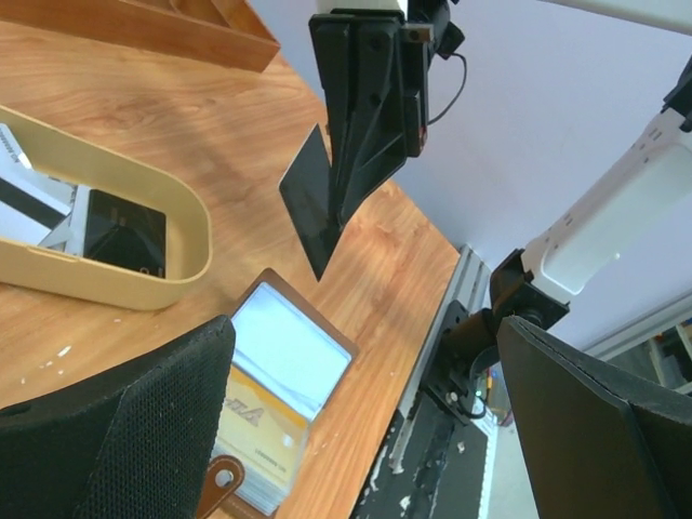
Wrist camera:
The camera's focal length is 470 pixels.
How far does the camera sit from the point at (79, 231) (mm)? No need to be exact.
316
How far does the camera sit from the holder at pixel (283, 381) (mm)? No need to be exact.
344
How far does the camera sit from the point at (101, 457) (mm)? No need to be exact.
76
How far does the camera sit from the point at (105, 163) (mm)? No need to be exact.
336
